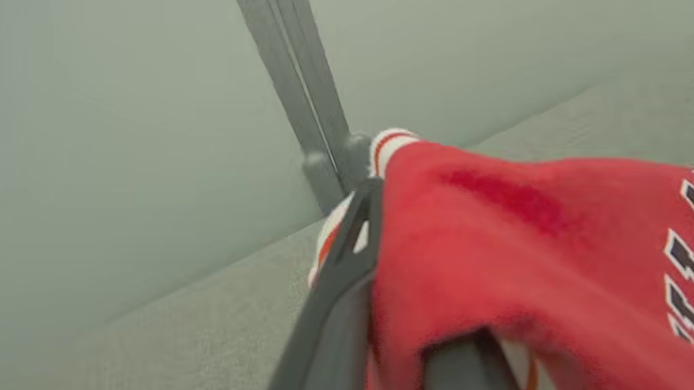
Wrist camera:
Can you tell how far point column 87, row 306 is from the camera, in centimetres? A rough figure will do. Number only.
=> 67
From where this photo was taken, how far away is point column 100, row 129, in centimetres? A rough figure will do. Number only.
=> 54
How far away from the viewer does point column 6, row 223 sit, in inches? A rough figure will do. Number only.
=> 22
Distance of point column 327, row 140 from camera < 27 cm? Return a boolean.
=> False
